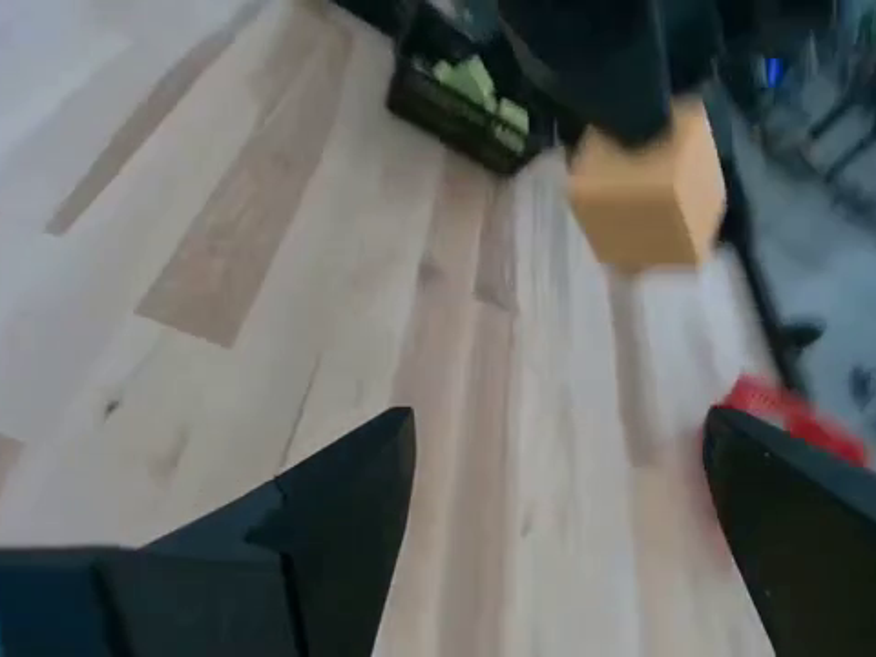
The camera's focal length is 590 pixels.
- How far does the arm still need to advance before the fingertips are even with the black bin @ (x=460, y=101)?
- Looking down the gripper's axis, the fingertips are behind the black bin @ (x=460, y=101) by 419 mm.
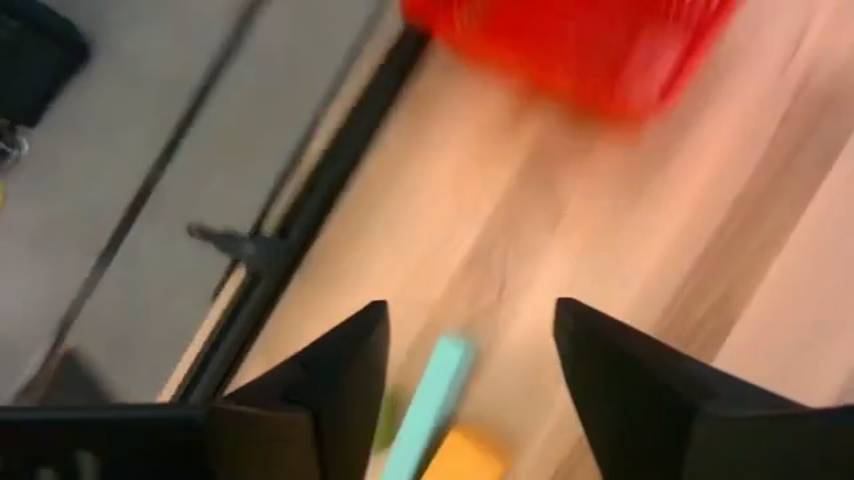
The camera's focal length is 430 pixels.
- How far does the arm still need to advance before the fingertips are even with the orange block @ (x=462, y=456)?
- Looking down the gripper's axis, the fingertips are behind the orange block @ (x=462, y=456) by 72 mm.
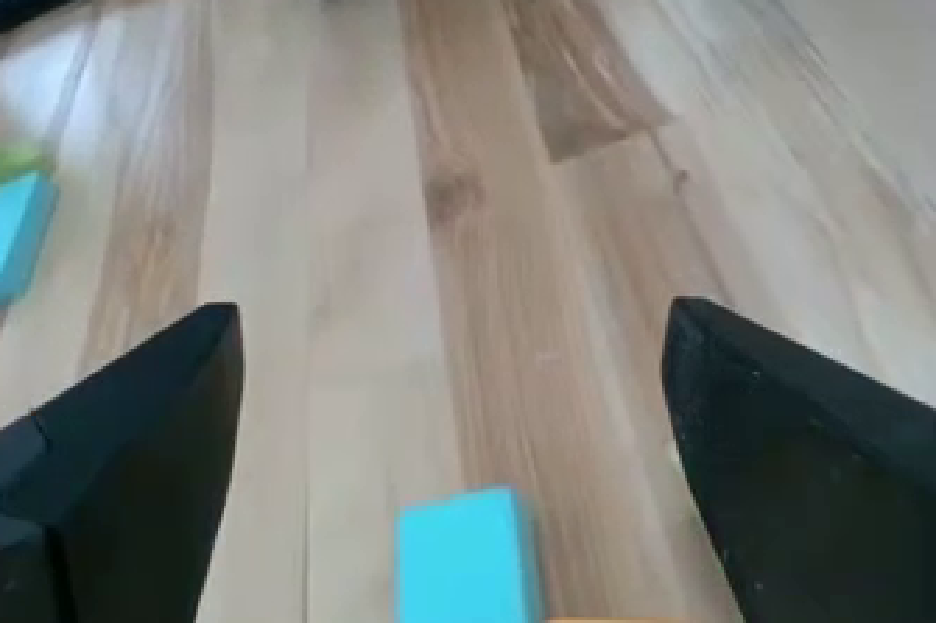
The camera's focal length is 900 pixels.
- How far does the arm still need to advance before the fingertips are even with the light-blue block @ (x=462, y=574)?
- Looking down the gripper's axis, the fingertips are behind the light-blue block @ (x=462, y=574) by 56 mm.
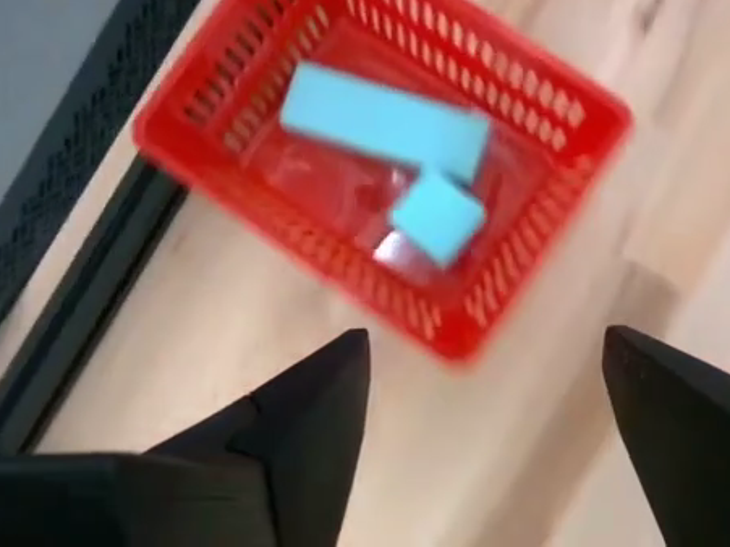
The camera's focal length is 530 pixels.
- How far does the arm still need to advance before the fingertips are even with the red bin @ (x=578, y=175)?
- Looking down the gripper's axis, the fingertips are behind the red bin @ (x=578, y=175) by 103 mm.
